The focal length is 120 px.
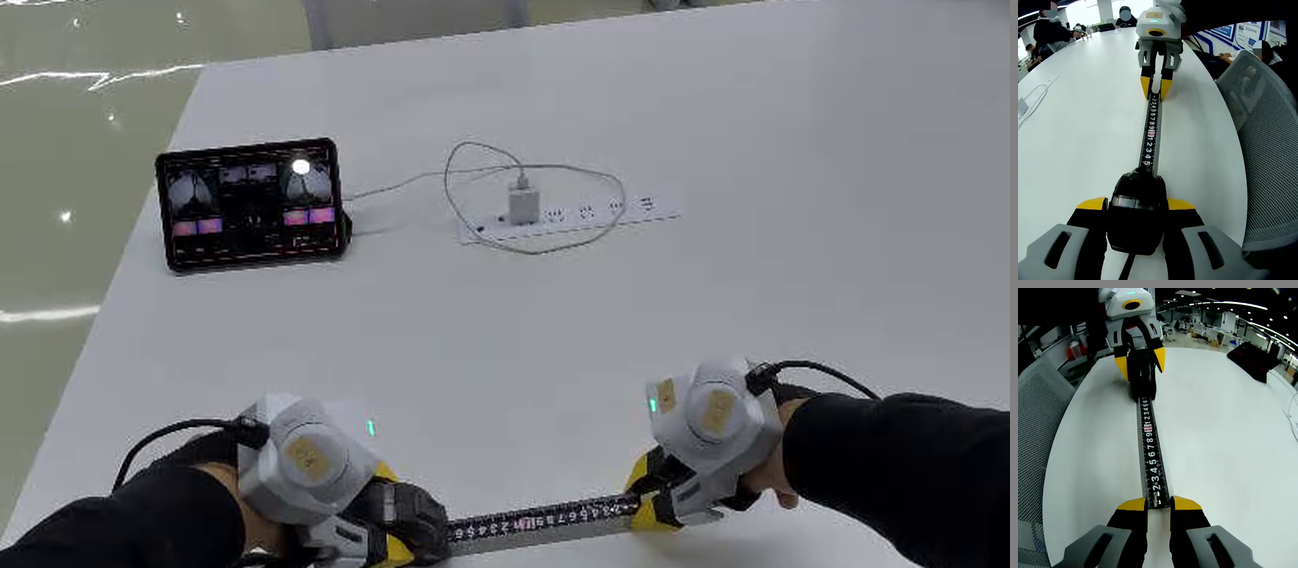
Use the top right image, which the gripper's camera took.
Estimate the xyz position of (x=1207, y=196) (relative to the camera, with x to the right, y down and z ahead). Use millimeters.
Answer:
(80, 87, 170)

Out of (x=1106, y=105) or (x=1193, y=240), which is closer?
(x=1193, y=240)

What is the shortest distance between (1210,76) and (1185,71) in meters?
0.09

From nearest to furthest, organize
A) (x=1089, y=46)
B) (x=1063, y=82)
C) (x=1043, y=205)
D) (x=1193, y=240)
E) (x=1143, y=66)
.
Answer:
(x=1193, y=240) → (x=1043, y=205) → (x=1143, y=66) → (x=1063, y=82) → (x=1089, y=46)

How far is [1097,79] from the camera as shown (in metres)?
0.31

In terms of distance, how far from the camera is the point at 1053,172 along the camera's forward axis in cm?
15.8

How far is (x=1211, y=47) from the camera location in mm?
2557

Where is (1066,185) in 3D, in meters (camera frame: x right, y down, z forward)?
(-0.147, 0.076, 0.153)

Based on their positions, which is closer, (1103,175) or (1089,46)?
(1103,175)

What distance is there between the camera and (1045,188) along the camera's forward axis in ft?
0.46

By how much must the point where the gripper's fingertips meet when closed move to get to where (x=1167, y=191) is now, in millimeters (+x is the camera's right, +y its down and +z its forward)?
(29, 15, 56)

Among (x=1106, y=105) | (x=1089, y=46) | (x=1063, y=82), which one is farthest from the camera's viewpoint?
(x=1089, y=46)

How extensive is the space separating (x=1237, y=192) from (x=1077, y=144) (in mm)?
305

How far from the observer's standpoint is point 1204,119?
0.25m

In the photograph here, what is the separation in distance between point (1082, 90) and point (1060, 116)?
0.11 meters

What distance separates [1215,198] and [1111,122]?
23.2 centimetres

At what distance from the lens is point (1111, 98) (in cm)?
26.2

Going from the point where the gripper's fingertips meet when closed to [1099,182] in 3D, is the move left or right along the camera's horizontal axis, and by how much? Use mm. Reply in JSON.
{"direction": "left", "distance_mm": 74}

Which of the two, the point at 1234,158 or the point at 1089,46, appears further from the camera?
the point at 1089,46

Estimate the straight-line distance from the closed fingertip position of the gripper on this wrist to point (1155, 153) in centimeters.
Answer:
9.0

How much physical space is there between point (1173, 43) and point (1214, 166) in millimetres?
241

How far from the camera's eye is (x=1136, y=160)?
19.1 cm

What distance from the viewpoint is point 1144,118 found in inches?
9.21

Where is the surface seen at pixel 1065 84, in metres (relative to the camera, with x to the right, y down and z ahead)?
(-0.301, -0.192, 0.301)

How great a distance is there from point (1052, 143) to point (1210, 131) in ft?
1.07

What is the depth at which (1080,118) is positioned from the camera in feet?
0.74

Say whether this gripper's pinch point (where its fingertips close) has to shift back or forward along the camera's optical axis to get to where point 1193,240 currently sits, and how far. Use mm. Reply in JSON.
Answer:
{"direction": "back", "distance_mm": 64}
